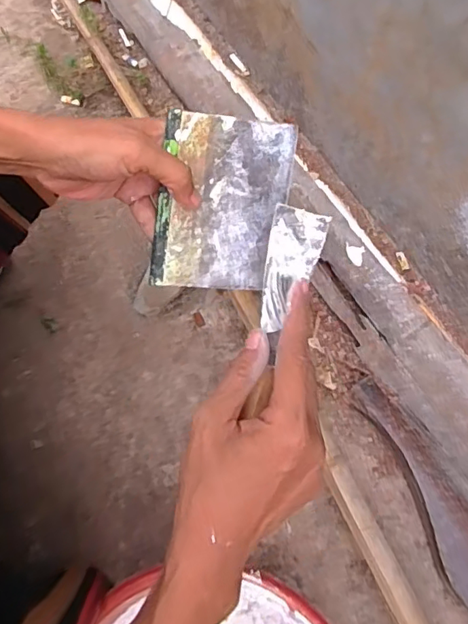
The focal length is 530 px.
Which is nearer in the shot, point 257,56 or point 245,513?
point 245,513

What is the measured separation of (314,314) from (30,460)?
0.345 meters

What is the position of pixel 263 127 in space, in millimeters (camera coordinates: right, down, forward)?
(19, -124, 333)

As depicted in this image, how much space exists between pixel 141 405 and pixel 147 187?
32.2cm

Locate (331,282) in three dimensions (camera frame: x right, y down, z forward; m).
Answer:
(0.108, -0.040, 0.599)

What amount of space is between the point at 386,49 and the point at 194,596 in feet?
1.329

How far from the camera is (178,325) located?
0.631 m

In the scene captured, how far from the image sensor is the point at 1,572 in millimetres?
574

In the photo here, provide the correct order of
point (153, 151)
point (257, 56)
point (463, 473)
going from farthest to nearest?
point (257, 56) > point (463, 473) > point (153, 151)

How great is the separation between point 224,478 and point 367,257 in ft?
1.126

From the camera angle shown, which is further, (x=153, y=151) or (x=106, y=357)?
(x=106, y=357)

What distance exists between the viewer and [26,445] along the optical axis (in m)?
0.604

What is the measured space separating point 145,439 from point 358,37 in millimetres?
459

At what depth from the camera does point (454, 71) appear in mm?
365

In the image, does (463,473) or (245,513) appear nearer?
(245,513)

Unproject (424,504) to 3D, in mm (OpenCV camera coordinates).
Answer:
(175, 167, 546)

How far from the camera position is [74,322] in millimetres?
636

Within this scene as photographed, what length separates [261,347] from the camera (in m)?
0.325

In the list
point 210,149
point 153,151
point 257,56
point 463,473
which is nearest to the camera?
point 153,151

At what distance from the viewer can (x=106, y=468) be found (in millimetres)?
596

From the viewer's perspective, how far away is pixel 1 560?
578mm

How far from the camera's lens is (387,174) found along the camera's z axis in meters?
0.520

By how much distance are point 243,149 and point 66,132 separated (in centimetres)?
11.4
